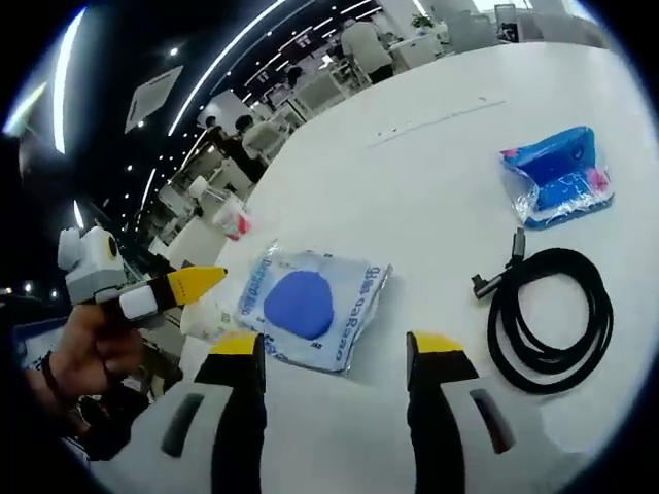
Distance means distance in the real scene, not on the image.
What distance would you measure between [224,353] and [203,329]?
199 mm

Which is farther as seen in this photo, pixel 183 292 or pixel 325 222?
pixel 325 222

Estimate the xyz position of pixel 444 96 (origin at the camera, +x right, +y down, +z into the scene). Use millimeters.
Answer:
(239, -314, 343)

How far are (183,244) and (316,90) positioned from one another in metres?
1.996

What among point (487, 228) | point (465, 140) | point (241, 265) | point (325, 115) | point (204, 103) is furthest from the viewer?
point (204, 103)

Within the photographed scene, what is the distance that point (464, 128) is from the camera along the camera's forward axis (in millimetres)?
249

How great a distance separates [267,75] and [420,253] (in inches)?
142.38

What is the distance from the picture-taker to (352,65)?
75.17 inches

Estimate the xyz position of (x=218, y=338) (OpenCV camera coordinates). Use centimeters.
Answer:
(-15.1, 12.7, 23.9)

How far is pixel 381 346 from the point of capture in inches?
6.33

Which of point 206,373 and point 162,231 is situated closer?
point 206,373

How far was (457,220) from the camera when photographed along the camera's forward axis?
0.183 metres

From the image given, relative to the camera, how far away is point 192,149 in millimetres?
4255

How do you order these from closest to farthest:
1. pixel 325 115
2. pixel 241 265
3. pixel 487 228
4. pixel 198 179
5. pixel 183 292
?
1. pixel 487 228
2. pixel 183 292
3. pixel 198 179
4. pixel 241 265
5. pixel 325 115

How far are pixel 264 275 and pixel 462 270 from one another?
25.0cm

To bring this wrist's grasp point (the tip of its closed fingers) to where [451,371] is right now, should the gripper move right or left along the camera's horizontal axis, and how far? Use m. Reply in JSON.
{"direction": "right", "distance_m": 0.036}

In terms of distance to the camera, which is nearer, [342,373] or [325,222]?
[342,373]

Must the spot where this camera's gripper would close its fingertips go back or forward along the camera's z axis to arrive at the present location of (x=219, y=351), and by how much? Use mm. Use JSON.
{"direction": "back", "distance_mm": 46}

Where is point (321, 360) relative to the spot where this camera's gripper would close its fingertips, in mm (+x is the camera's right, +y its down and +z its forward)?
(-21, 50, 46)

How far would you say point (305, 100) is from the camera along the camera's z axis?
198.6 centimetres

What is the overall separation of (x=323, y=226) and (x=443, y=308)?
20.4 centimetres

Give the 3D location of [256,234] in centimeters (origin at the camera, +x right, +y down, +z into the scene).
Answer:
(-16.5, -1.8, 45.5)

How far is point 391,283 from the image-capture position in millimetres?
191

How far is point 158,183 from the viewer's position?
4048 millimetres

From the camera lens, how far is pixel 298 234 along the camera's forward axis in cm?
34.2

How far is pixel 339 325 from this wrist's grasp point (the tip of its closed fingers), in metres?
0.063

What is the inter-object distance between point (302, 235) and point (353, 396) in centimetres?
24.3
